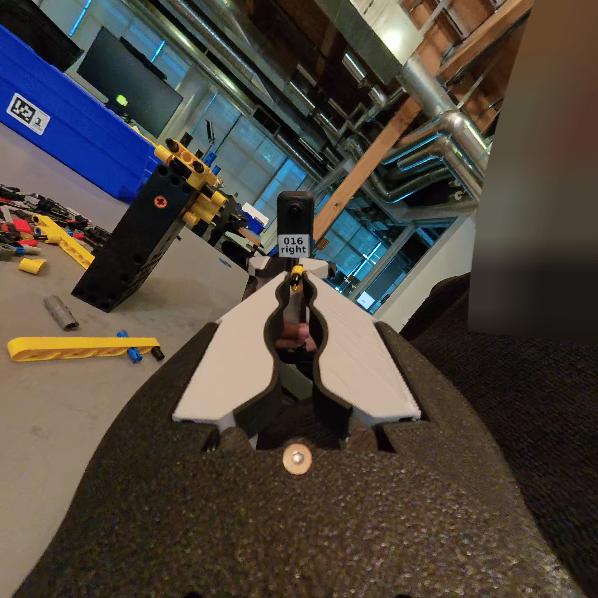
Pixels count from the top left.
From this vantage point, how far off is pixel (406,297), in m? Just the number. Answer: 3.00
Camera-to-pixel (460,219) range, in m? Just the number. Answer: 2.91
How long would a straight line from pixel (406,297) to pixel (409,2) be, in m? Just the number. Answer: 2.86
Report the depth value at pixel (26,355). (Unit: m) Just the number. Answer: 0.11
